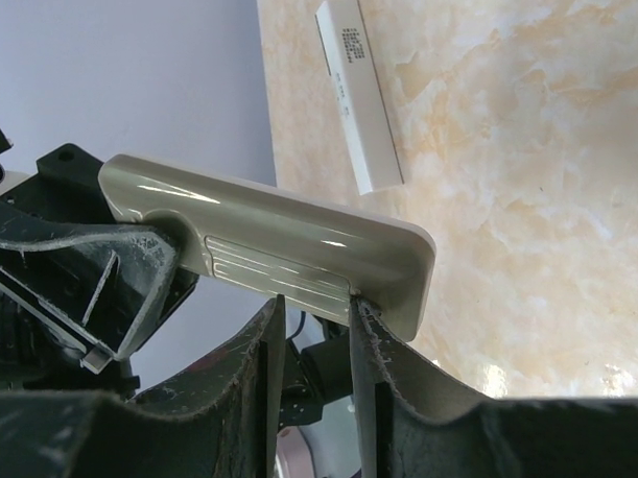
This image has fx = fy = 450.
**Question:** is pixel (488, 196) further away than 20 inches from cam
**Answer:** no

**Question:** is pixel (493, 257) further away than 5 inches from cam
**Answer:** yes

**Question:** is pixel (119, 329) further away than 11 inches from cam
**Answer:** no

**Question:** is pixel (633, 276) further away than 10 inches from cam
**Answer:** no

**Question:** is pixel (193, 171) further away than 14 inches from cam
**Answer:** no

